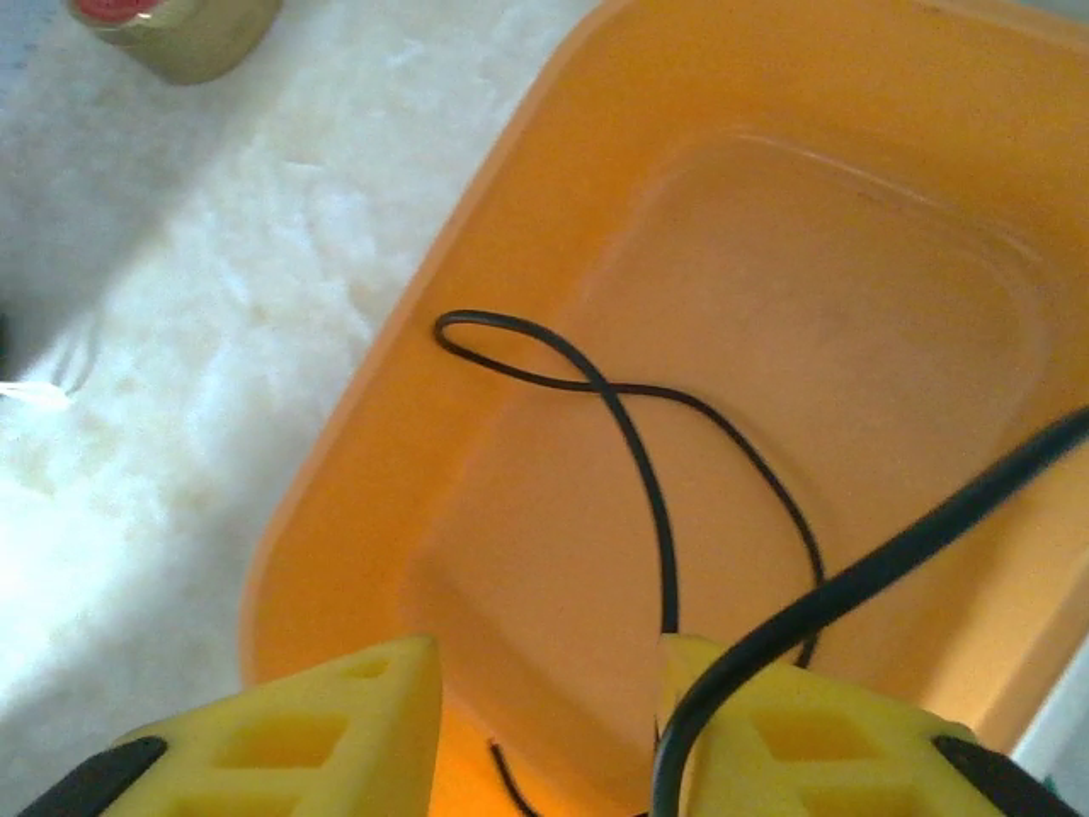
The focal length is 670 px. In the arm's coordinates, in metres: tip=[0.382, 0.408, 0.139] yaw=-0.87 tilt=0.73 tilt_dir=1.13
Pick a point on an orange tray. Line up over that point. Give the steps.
Orange tray: pixel (800, 213)
Where the gripper would land: (685, 605)
Error right in the picture ≈ 0.042 m
Error up in the picture ≈ 0.119 m
Picture right, in the arm's axes = (cos(yaw), sin(yaw)) = (cos(-0.87), sin(-0.87)) = (0.645, -0.764)
Picture up, in the arm's axes = (-sin(yaw), cos(yaw)) = (0.764, 0.645)
Move = error right × picture right + error up × picture up = 0.042 × (0.645, -0.764) + 0.119 × (0.764, 0.645) = (0.118, 0.045) m
New position = tip + move = (0.382, 0.408) + (0.118, 0.045) = (0.500, 0.453) m
Distance to move = √(0.118² + 0.045²) = 0.126 m
Lined up before moving (within 0.02 m)? 0.126 ≥ 0.02, so no
